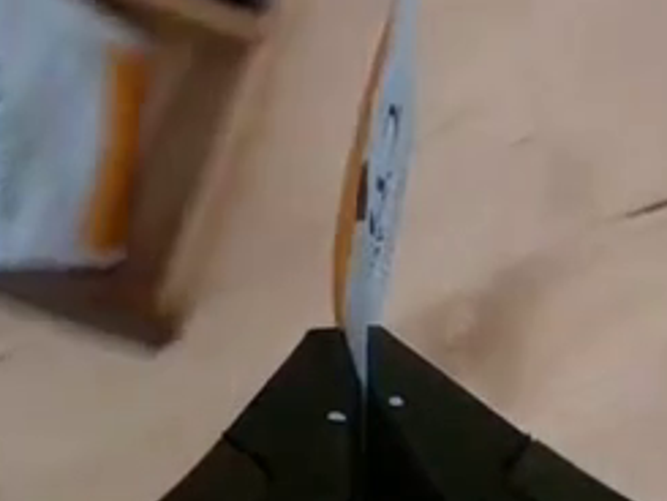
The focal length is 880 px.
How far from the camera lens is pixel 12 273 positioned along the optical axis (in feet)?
0.657

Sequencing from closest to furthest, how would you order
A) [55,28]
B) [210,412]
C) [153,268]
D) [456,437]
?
1. [456,437]
2. [55,28]
3. [153,268]
4. [210,412]

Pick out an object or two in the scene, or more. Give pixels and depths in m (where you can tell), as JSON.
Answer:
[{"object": "brown wooden divided box", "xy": [172, 162], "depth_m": 0.256}, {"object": "thin white-and-orange tea sachet", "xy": [377, 148]}]

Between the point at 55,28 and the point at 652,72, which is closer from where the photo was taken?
the point at 55,28

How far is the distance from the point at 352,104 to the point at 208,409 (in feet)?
0.341

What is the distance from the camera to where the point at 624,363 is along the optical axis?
299 mm

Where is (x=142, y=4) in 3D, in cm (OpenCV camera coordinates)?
(-5.0, -6.5, 22.5)

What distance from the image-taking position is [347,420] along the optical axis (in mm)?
83

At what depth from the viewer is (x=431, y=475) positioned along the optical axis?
6.9cm

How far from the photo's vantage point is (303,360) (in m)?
0.093

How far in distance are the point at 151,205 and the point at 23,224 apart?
0.195 feet

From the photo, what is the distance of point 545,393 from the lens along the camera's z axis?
0.294 m

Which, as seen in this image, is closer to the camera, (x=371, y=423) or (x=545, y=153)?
(x=371, y=423)

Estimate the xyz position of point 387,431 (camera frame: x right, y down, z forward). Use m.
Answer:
(0.004, 0.016, 0.080)

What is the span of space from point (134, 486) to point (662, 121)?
0.666 ft

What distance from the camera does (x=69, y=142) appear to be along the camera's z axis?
0.701 feet

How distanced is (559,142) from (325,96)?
0.076 meters

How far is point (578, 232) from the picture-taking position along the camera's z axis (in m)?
0.291
